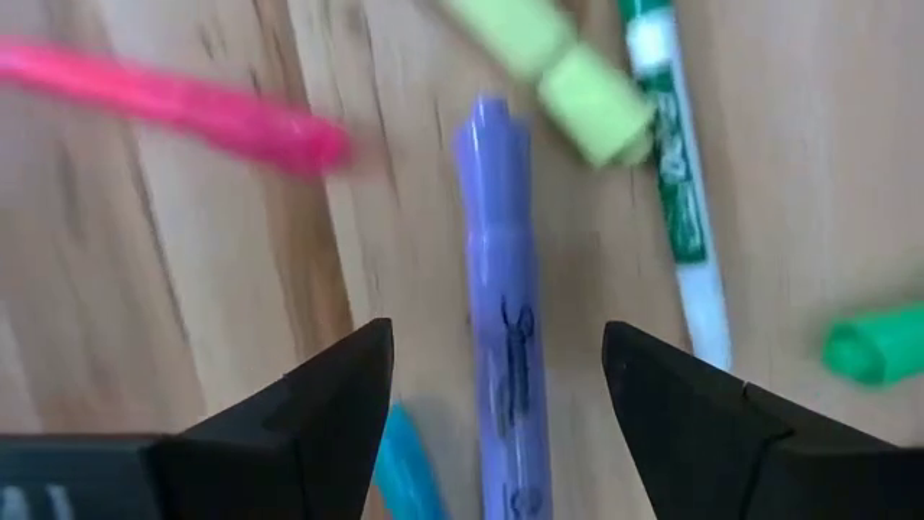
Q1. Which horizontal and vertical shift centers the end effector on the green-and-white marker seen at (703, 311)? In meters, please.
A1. 0.051 right, 0.003 up

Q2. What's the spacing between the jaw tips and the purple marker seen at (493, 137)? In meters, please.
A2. 0.048

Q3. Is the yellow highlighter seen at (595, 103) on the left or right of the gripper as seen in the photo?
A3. right

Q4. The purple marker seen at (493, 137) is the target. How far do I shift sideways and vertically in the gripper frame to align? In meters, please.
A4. 0.004 left, 0.046 up

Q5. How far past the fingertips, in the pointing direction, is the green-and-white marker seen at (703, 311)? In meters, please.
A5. 0.011

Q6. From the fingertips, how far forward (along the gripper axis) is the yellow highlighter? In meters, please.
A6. 0.015

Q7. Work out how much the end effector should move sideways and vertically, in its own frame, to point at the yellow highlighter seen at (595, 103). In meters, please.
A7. 0.019 right, 0.053 up

